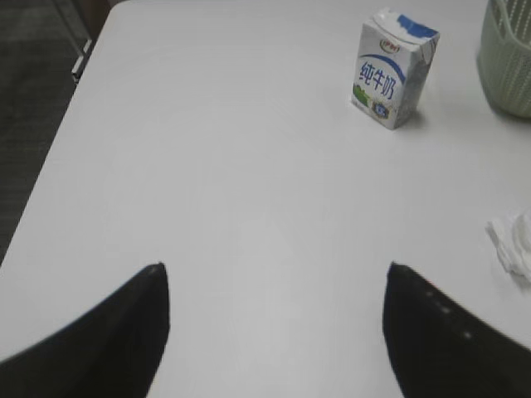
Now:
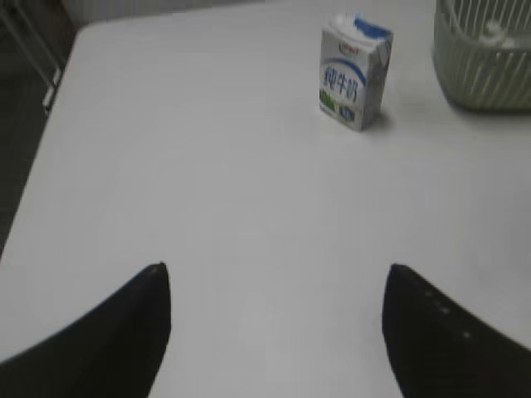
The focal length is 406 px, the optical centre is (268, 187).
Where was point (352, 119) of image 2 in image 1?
[385, 117]
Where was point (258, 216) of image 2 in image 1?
[279, 211]
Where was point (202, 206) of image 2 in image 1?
[222, 195]
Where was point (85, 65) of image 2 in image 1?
[116, 40]
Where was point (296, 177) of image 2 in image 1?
[321, 174]
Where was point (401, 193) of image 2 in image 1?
[430, 200]
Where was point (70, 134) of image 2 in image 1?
[97, 110]
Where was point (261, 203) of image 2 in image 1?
[283, 198]
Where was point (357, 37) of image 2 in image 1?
[400, 34]
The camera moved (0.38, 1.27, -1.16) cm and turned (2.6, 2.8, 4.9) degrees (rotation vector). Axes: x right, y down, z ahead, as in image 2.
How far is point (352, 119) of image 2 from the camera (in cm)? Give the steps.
In image 1: (385, 117)
Lens distortion: small
Corrected for the turn = (385, 117) rotated by (-2.6, -2.8, -4.9) degrees = (358, 128)
Shift in y = 128 - 119 = 9 px, too small to triangulate
Estimated depth ~ 46.7 cm
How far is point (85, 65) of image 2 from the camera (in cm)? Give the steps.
In image 1: (116, 40)
Lens distortion: small
Corrected for the turn = (116, 40) rotated by (-2.6, -2.8, -4.9) degrees = (84, 72)
Shift in y = 72 - 65 = 7 px, too small to triangulate
Estimated depth ~ 57.0 cm
